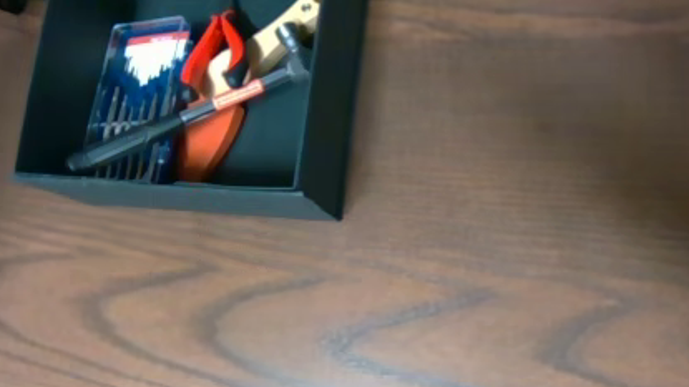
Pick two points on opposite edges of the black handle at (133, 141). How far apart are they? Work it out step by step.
Actual size ~ 7.8 cm
Edge pixels: (69, 166), (182, 123)
Size in pixels = sqrt((182 - 69)**2 + (166 - 123)**2) = 121 px
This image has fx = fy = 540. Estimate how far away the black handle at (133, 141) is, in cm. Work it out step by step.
Distance = focal length * actual size / size in pixels = 540 * 7.8 / 121 = 34.8 cm
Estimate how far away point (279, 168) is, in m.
0.384
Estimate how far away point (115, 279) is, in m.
0.396
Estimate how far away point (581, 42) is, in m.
0.363
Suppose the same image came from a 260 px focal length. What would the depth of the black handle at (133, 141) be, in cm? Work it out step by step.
Distance = focal length * actual size / size in pixels = 260 * 7.8 / 121 = 16.8 cm
